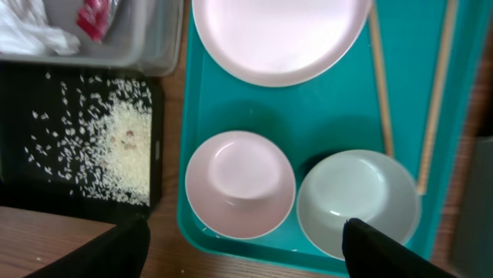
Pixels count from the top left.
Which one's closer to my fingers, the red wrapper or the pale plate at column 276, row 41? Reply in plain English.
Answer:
The pale plate is nearest.
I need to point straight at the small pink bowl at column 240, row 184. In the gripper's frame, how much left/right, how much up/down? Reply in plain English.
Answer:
Go 0.008 m left and 0.114 m down.
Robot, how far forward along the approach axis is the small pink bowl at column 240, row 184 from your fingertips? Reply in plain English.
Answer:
It's 0.185 m.
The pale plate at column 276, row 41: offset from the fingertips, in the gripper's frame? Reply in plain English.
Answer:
It's 0.033 m right, 0.048 m up and 0.231 m forward.
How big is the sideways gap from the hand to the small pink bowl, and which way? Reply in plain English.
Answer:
About 0.008 m left.
